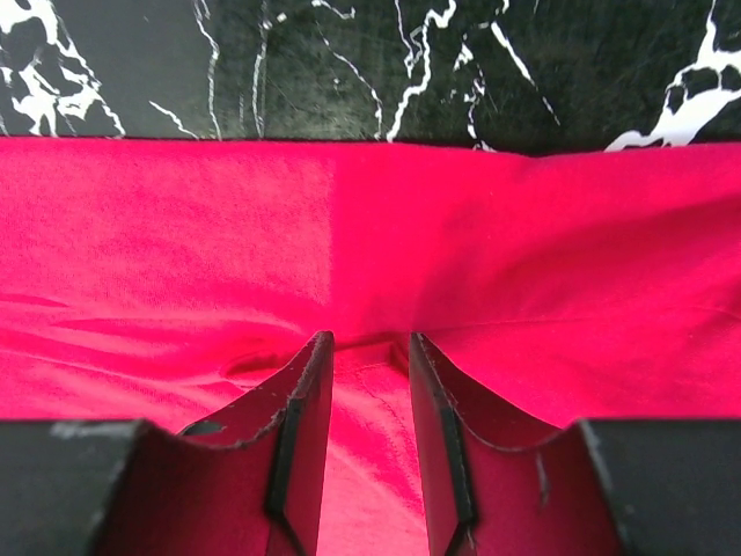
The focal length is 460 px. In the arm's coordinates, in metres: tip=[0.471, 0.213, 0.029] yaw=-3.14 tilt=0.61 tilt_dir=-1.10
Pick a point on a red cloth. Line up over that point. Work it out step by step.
Red cloth: at (168, 271)
Spot straight below the gripper: (380, 327)
Error right in the picture ≈ -0.086 m
Error up in the picture ≈ 0.014 m
Picture right, in the arm's axes = (cos(yaw), sin(yaw)) = (cos(-3.14), sin(-3.14)) = (-1.000, -0.002)
Picture up, in the arm's axes = (-sin(yaw), cos(yaw)) = (0.002, -1.000)
Move = error right × picture right + error up × picture up = -0.086 × (-1.000, -0.002) + 0.014 × (0.002, -1.000) = (0.086, -0.014) m
Target = tip + move = (0.471, 0.213) + (0.086, -0.014) = (0.557, 0.199) m
Length of the move = √(0.086² + (-0.014)²) = 0.087 m
Already lined up (within 0.02 m)? 0.087 ≥ 0.02, so no
